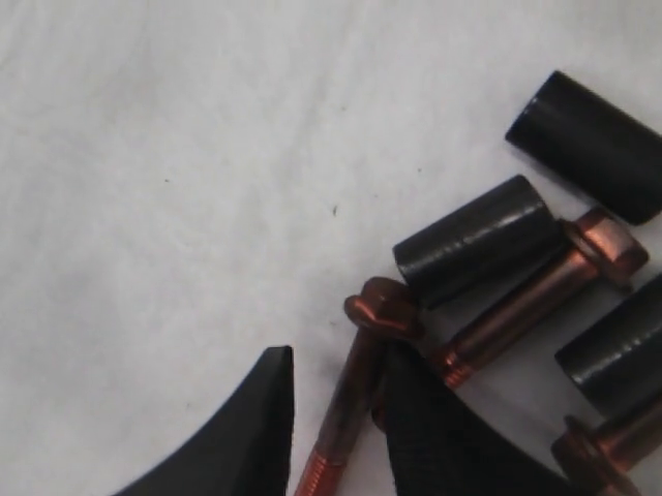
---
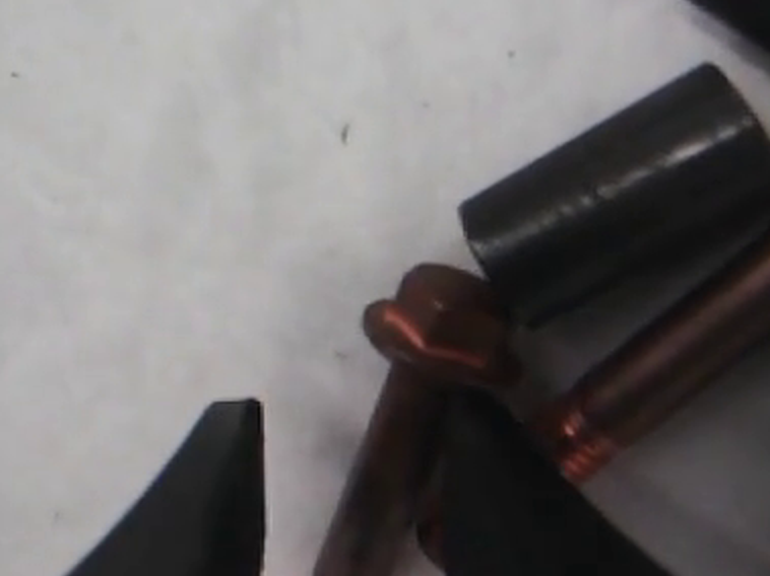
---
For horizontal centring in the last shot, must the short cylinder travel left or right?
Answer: left
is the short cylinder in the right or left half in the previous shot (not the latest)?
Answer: right
